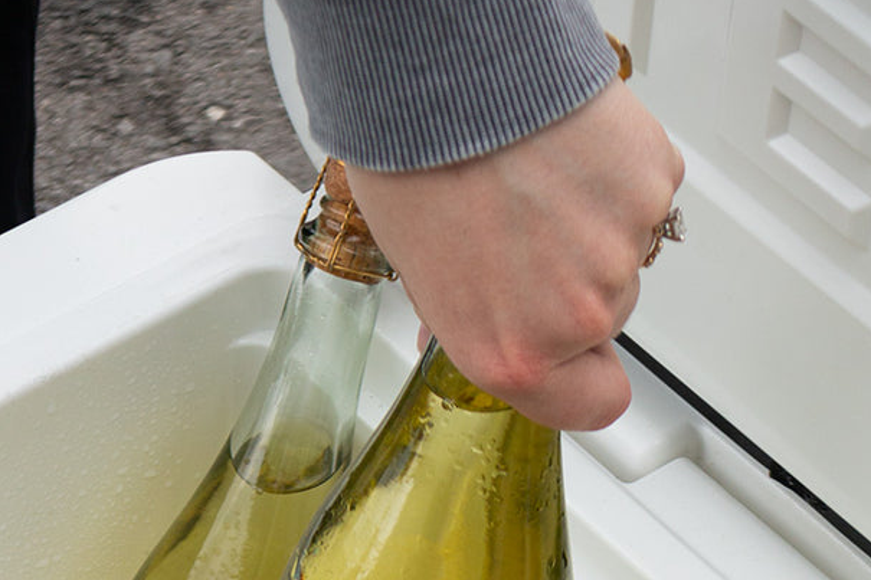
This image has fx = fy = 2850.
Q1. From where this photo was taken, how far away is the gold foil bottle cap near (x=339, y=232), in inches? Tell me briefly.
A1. Close to 36.2 in.

